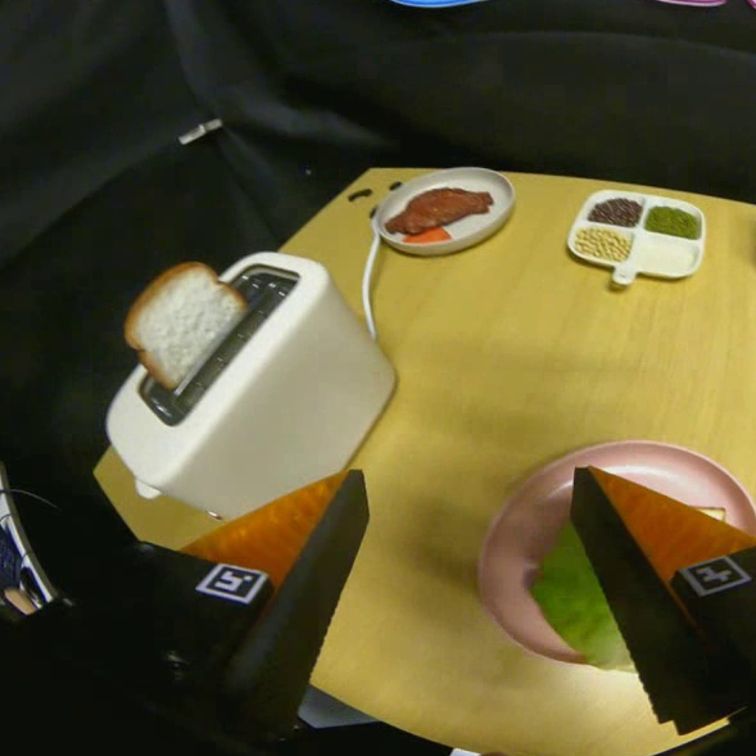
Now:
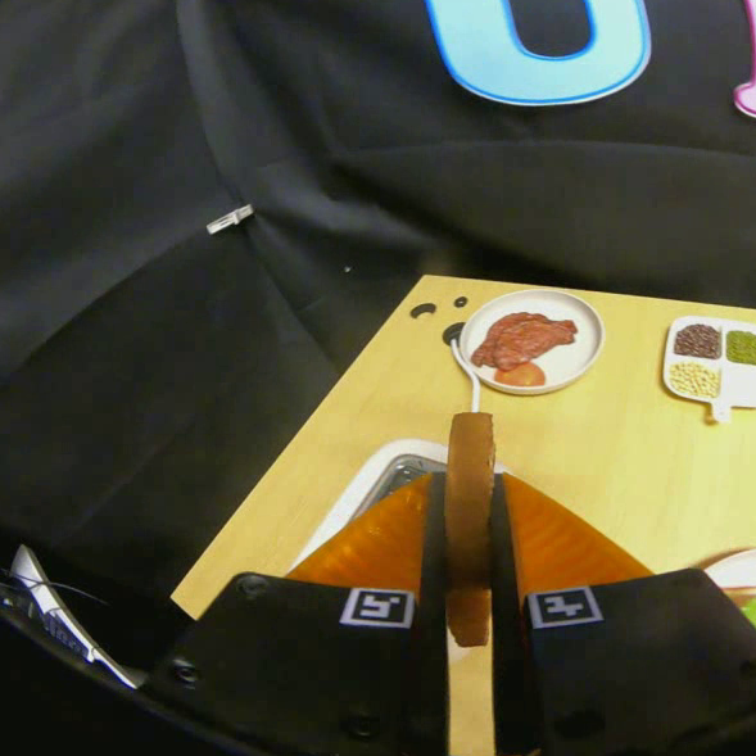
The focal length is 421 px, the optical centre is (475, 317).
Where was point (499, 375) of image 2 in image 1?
[407, 239]
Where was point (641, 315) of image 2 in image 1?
[564, 191]
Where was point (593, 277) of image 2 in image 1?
[529, 164]
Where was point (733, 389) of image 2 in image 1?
[644, 256]
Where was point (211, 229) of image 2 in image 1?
[182, 140]
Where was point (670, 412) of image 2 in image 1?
[570, 275]
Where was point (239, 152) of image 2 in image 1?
[210, 76]
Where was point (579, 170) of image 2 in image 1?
[498, 58]
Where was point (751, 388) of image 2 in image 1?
[667, 257]
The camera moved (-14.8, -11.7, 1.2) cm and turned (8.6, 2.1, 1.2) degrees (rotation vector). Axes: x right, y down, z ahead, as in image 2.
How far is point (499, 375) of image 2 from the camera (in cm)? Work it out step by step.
Same point in image 1: (407, 239)
Lens distortion: too large to triangulate
Estimated depth ≈ 54.9 cm
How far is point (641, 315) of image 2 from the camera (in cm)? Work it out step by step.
Same point in image 1: (564, 191)
Lens distortion: too large to triangulate
Estimated depth ≈ 61.1 cm
